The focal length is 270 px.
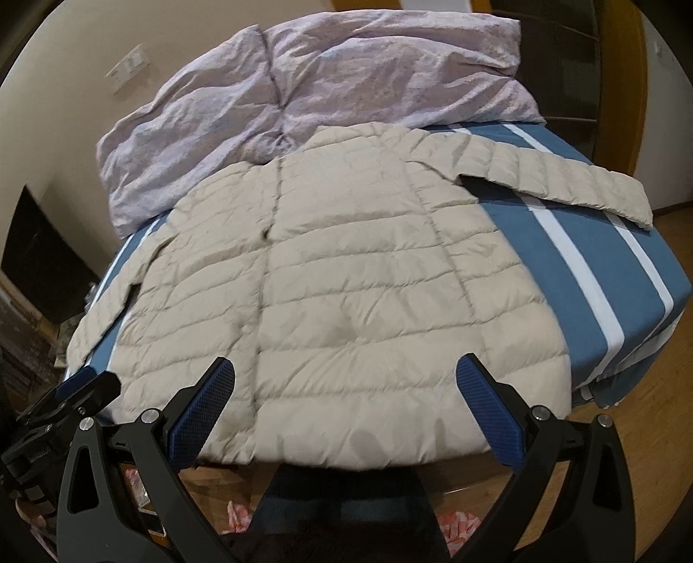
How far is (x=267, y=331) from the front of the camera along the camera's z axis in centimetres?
23.0

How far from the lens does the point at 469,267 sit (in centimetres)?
22.1

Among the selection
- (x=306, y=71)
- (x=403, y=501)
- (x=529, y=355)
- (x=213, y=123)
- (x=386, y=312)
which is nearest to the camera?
(x=529, y=355)

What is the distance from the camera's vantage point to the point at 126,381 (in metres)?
0.246

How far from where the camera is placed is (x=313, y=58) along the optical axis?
0.400 m

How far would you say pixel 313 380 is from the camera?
191mm

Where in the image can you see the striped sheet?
[607,277]

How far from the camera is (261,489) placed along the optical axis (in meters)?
0.765

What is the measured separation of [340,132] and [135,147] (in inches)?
22.17

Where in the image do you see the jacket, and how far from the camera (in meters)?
[347,277], 0.244 meters

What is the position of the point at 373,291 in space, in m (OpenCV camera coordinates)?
(0.023, 0.008, 0.230)

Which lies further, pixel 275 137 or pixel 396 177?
pixel 275 137

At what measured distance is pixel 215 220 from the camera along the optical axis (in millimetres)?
396

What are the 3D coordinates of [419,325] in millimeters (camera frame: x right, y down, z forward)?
(57, 34, 201)

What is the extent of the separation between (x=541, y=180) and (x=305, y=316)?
1.128 feet

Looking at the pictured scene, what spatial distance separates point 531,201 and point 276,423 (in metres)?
0.376

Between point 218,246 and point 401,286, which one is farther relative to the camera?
point 218,246

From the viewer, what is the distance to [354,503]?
30.2 cm

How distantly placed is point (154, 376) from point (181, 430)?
0.801 ft
